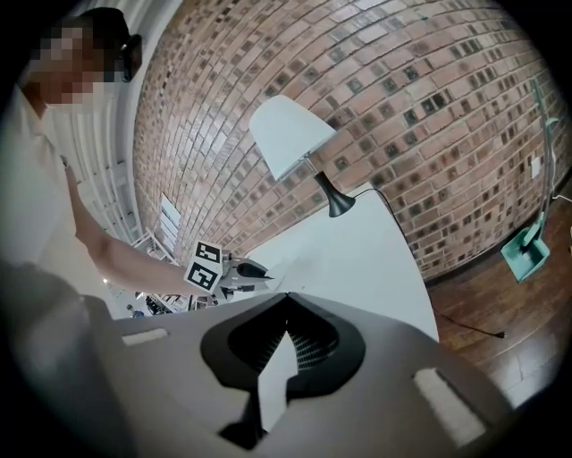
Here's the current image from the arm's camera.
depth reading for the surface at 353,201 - 15 in
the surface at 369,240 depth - 9 in
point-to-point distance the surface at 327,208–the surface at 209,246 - 16 in
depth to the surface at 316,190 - 20 in
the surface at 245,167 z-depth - 22 in
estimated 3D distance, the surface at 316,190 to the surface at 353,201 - 7 in
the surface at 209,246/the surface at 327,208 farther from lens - the surface at 327,208
